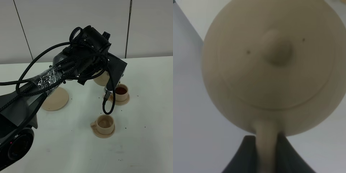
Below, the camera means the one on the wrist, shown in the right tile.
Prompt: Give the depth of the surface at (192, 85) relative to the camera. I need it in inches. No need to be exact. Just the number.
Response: 11

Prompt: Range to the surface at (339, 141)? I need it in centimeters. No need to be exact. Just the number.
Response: 26

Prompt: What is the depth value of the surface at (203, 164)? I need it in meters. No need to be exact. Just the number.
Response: 0.31

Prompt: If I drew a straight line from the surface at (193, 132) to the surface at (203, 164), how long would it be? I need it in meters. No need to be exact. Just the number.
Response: 0.05

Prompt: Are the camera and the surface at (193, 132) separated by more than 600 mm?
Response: no

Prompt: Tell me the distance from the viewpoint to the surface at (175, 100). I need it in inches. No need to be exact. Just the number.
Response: 11

